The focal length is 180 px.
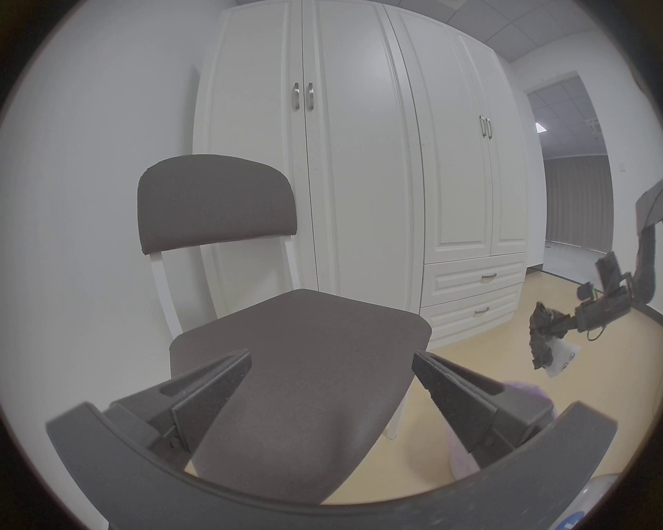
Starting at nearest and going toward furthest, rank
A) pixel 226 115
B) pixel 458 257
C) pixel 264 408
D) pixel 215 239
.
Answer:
pixel 264 408, pixel 215 239, pixel 226 115, pixel 458 257

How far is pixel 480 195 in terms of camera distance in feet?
1.944

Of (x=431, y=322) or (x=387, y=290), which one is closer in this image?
(x=387, y=290)

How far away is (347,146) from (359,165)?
7.2 centimetres

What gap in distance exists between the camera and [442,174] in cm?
55.8

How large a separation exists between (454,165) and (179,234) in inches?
34.78

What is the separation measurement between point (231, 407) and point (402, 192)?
26.69 inches

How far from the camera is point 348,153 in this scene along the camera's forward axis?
51.4 cm

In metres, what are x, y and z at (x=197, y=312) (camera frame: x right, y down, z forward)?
(-0.660, 0.232, 0.738)

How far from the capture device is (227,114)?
433 millimetres

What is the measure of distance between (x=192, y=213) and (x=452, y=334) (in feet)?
3.581

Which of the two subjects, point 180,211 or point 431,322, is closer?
point 180,211

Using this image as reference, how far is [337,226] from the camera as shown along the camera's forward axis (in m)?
0.568

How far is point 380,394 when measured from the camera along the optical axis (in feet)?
0.541

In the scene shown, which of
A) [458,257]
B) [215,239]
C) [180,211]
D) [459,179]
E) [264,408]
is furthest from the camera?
[458,257]

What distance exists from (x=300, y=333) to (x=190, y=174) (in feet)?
1.273

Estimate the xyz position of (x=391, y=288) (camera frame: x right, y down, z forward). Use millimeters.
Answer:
(224, 84, 642)

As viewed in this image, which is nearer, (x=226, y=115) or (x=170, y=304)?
(x=170, y=304)

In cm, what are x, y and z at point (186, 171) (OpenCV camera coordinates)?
(-29.9, -19.5, 28.1)

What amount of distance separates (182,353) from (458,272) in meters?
0.903

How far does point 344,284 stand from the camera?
618mm

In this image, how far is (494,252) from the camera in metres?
0.665

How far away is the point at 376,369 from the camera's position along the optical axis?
0.660ft
